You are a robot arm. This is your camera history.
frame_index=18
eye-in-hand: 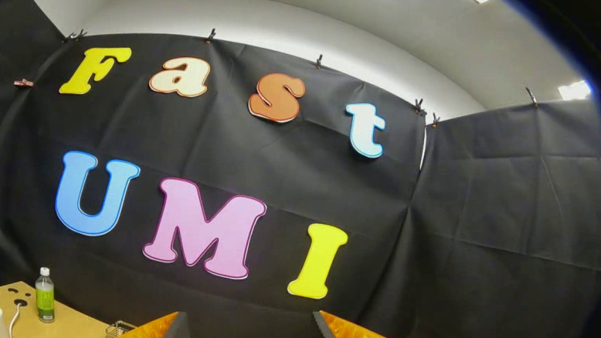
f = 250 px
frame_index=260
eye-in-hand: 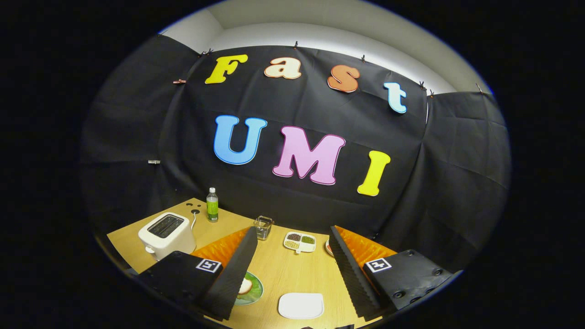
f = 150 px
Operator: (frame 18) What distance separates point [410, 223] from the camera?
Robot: 0.958 m.
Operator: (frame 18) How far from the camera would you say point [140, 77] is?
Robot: 0.803 m.
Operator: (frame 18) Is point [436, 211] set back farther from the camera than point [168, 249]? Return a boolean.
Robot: True
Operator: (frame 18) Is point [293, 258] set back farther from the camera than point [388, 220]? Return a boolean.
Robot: False
